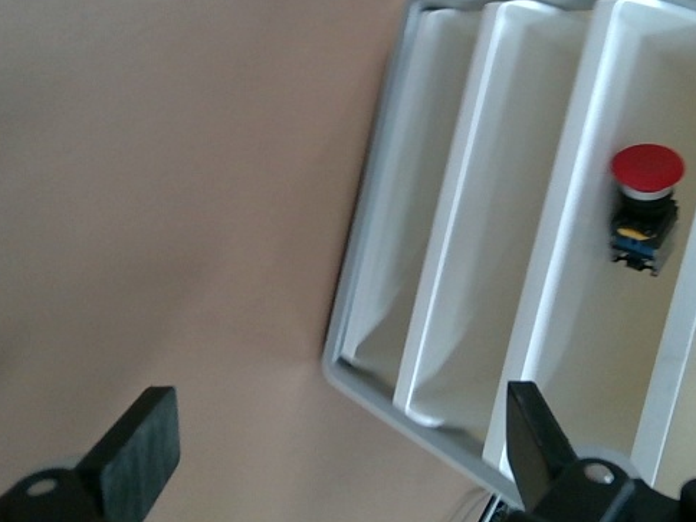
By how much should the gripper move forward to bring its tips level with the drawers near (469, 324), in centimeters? Close to 18.3 centimeters.
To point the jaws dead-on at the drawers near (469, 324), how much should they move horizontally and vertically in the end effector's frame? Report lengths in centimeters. Shift 6.6 centimeters to the right and 4.1 centimeters down.
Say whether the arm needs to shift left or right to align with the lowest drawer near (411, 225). Right!
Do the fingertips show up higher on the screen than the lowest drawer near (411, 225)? No.
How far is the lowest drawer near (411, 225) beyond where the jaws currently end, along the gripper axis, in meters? Roughly 0.242 meters.
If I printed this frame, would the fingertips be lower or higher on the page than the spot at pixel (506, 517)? The fingertips are higher in the frame.
